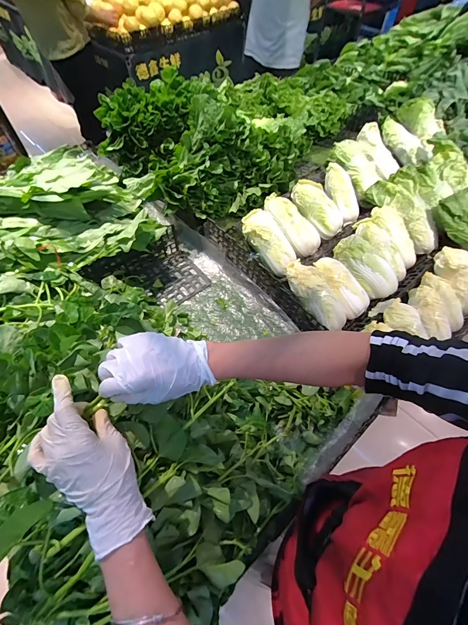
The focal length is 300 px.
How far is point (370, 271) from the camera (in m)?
0.754
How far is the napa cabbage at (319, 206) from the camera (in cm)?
91.6
